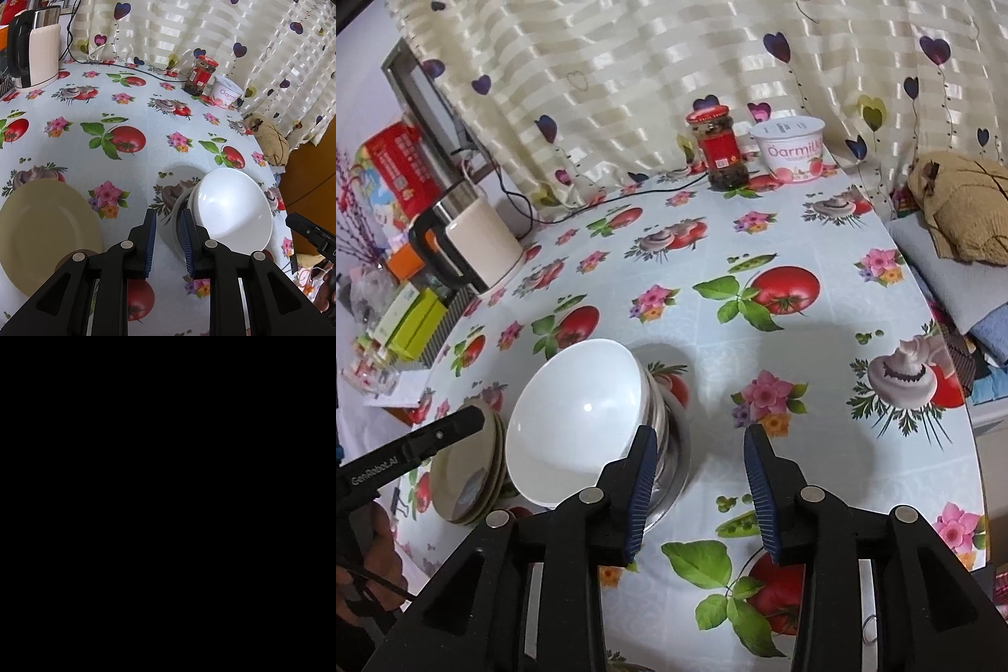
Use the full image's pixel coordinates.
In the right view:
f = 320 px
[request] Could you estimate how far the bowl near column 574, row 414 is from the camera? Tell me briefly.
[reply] The distance from the camera to the bowl near column 574, row 414 is 8.3 in.
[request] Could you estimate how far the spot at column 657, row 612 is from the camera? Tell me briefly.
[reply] The distance from the camera to the spot at column 657, row 612 is 6.2 in.
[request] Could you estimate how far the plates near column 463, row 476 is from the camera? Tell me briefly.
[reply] The distance from the camera to the plates near column 463, row 476 is 10.9 in.
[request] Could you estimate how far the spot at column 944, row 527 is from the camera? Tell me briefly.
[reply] The distance from the camera to the spot at column 944, row 527 is 4.5 in.
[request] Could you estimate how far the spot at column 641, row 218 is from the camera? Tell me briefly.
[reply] The distance from the camera to the spot at column 641, row 218 is 20.0 in.
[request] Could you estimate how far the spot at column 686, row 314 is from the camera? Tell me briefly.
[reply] The distance from the camera to the spot at column 686, row 314 is 12.6 in.
